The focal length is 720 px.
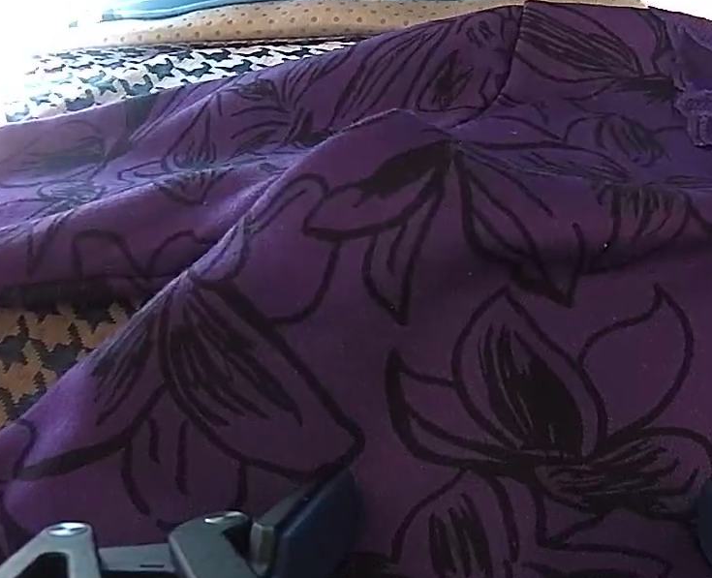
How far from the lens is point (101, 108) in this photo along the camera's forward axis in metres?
0.321

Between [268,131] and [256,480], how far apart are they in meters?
0.168

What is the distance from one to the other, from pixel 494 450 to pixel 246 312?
66 mm

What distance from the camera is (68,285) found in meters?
0.227

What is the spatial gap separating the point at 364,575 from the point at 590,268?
0.098m

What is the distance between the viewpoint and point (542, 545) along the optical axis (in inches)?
5.27

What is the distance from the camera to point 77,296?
230mm

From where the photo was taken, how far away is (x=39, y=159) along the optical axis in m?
0.305

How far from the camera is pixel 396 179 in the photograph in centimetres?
18.3

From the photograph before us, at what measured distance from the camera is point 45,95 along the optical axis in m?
0.384

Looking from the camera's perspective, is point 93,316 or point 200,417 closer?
point 200,417

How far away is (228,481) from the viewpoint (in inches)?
6.07

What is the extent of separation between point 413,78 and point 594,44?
7.9 centimetres

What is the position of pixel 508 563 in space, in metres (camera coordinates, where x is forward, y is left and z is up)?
(0.132, -0.028, -0.054)

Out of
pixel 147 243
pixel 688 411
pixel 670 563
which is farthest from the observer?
pixel 147 243

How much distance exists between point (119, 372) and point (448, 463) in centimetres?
8.1

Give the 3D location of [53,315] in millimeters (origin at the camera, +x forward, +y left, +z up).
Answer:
(233, 105, -8)

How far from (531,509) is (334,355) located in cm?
5.7

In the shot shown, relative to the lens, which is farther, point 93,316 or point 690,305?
point 93,316

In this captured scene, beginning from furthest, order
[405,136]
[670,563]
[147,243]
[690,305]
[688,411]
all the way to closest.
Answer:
[147,243], [405,136], [690,305], [688,411], [670,563]

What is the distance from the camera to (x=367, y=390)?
0.164m

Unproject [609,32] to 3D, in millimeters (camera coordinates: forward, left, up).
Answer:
(281, -104, 111)

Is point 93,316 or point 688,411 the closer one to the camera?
point 688,411
